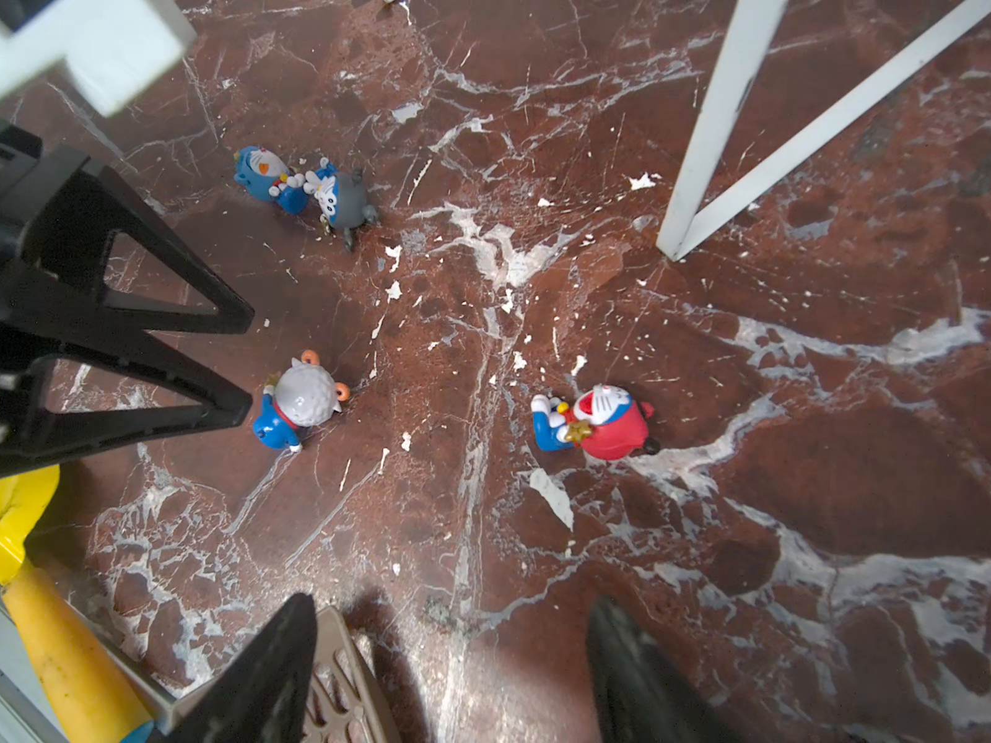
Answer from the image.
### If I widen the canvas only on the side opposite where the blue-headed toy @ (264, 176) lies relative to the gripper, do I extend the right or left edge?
right

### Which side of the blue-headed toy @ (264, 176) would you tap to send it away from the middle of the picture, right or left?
right

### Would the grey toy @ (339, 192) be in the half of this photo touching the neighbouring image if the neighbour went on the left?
yes

